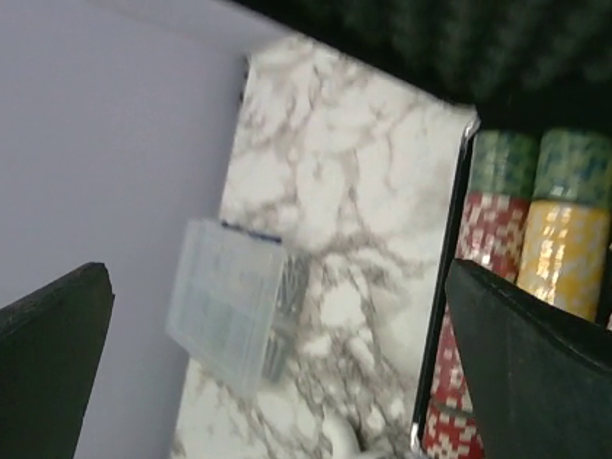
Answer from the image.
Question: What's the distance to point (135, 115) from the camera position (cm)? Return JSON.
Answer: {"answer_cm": 68.9}

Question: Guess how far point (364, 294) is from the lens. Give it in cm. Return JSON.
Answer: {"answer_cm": 45.5}

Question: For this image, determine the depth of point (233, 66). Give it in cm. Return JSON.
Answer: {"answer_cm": 74.8}

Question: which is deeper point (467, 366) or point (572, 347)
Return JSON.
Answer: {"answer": "point (467, 366)"}

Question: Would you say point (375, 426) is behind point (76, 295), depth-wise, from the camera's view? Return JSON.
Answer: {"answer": true}

